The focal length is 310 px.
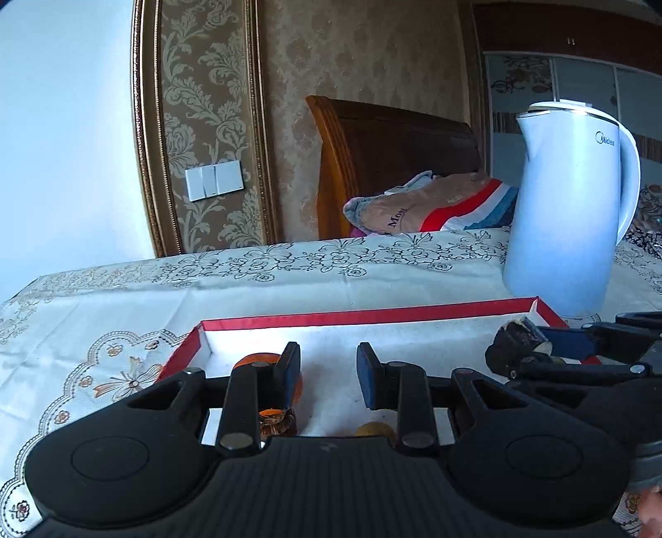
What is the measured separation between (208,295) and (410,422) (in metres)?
0.354

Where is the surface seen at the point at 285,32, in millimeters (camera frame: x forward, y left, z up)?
(878, 156, 894)

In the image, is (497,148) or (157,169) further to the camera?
(497,148)

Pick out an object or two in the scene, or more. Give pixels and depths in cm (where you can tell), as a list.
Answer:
- small brown fruit [374,428]: 15.9 cm
- orange [256,358]
- embroidered tablecloth [123,298]: 37.8 cm
- wooden headboard [393,152]: 132.8 cm

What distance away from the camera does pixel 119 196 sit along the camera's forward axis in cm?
65.8

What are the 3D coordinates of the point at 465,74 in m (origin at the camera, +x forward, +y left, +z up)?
(2.079, -1.193, 1.744)

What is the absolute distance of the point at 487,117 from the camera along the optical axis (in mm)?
2734

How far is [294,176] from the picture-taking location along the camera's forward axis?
109.4 cm

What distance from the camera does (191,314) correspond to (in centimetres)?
33.4

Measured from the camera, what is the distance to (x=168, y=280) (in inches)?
16.83

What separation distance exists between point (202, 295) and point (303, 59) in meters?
1.048

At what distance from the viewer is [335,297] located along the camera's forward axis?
356mm

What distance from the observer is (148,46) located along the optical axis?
53.7 cm

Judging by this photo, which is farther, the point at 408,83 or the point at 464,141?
the point at 464,141

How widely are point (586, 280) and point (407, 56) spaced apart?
176.8 cm

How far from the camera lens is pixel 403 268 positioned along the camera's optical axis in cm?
41.4

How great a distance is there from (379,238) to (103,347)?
1.471 ft

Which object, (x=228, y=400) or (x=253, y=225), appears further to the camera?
(x=253, y=225)
